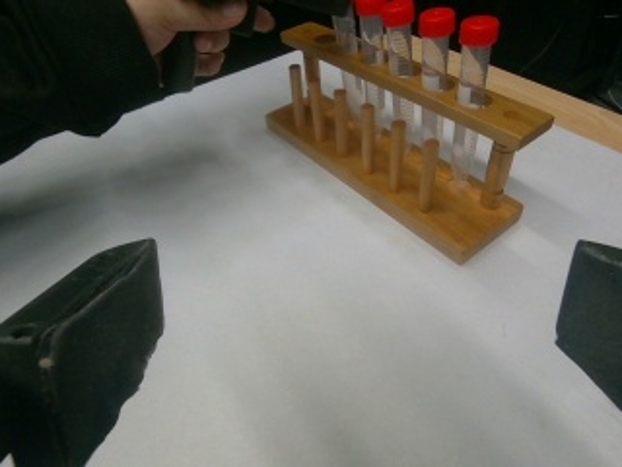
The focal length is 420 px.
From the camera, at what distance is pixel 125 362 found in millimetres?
73

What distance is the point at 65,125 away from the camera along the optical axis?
0.291 meters

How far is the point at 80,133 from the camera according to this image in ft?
0.989

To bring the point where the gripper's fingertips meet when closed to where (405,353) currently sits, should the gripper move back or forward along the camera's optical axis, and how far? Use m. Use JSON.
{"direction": "forward", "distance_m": 0.130}

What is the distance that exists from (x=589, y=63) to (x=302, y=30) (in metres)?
1.490

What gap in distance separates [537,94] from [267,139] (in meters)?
0.310

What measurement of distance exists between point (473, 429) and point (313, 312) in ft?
0.359

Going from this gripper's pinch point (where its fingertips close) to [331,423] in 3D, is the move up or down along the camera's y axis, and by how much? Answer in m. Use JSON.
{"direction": "down", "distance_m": 0.092}

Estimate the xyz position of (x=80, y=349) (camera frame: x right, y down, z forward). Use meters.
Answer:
(-0.034, 0.017, 0.062)

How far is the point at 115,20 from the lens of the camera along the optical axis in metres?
0.267

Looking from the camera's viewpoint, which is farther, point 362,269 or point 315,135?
point 315,135

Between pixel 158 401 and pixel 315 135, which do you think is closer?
pixel 158 401

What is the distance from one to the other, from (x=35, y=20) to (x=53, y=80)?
0.113 feet

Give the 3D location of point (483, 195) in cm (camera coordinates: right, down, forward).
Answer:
(12.2, -2.7, 29.7)

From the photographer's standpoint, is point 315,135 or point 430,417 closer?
point 430,417

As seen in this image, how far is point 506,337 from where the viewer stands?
24.4 centimetres

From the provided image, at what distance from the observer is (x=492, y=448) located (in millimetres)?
203

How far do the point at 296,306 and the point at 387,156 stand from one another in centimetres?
15.5

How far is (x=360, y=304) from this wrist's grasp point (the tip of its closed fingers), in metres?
0.163

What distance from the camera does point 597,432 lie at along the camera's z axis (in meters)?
0.204

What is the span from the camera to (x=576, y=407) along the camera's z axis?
21.3 cm

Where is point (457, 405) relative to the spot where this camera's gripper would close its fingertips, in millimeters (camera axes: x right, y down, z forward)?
(67, 84, 107)

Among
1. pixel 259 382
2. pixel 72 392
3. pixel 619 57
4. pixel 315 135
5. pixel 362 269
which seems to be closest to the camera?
pixel 72 392

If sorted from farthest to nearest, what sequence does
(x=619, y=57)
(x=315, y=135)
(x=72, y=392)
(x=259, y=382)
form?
(x=619, y=57) → (x=315, y=135) → (x=259, y=382) → (x=72, y=392)

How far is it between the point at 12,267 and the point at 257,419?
0.226 m

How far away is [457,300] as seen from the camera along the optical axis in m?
0.265

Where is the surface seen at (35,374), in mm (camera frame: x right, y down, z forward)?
(-36, 19, 56)
